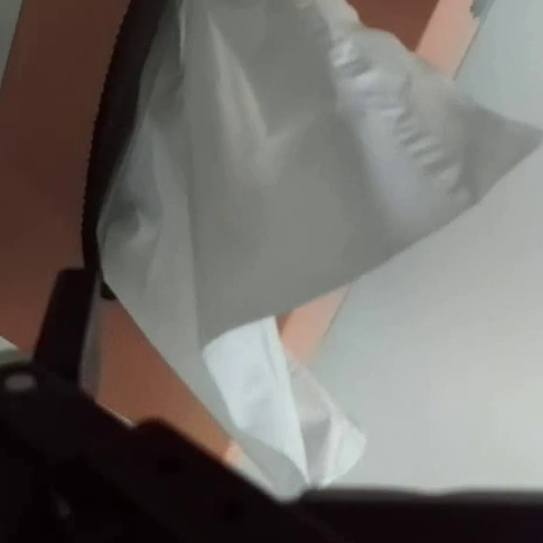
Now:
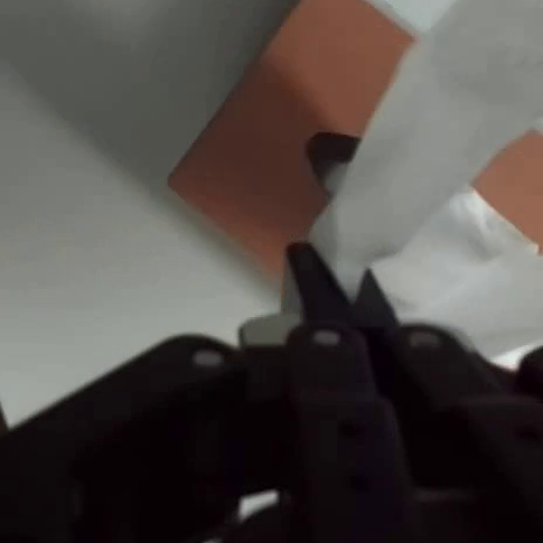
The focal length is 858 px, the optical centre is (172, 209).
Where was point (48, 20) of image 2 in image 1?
hidden
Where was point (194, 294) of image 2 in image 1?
hidden
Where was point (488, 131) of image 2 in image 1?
moved
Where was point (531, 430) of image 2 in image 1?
on the gripper
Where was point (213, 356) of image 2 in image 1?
on the gripper
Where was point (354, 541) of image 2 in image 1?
on the gripper
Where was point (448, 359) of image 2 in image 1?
on the gripper
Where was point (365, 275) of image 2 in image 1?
on the gripper
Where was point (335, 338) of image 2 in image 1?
on the gripper
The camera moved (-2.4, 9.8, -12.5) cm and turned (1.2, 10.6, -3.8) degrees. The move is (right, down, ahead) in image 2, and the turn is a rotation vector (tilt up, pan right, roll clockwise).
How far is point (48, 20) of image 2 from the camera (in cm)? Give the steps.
Same point in image 1: hidden, so can't triangulate
Depth by eye ≈ 51.8 cm
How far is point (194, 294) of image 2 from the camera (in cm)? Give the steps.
Same point in image 1: hidden, so can't triangulate
Depth by eye ≈ 52.9 cm
